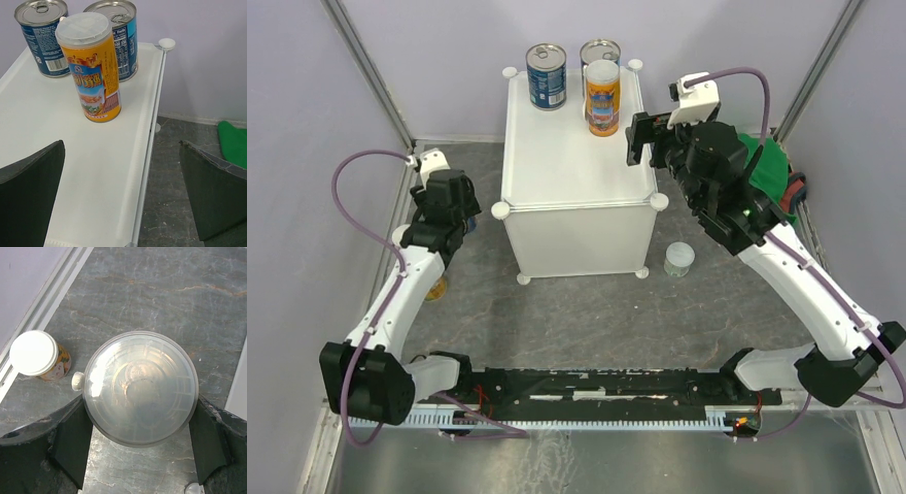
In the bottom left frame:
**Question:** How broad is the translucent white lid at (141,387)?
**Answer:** Close to 6.7cm.

